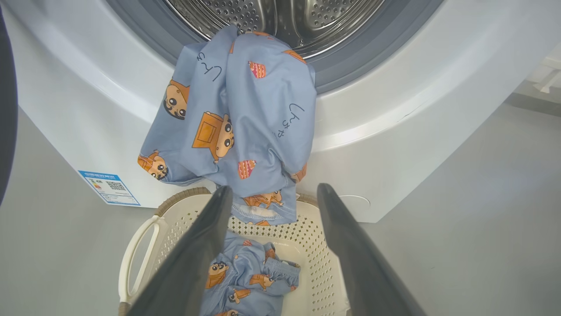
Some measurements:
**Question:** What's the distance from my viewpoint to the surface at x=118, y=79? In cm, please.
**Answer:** 23.8 centimetres

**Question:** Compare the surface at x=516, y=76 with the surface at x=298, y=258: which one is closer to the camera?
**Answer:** the surface at x=516, y=76

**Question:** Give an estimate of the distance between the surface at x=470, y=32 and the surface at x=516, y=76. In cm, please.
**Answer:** 7.9 centimetres

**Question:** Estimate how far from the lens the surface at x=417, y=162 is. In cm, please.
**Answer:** 32.6 centimetres

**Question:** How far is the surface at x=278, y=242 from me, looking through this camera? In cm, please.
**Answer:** 44.1 centimetres

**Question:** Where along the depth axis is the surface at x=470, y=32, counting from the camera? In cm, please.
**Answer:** 19.9 centimetres

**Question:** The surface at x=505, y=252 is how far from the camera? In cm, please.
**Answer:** 49.7 centimetres

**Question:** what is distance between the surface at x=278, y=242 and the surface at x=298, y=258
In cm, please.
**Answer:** 5.0 centimetres

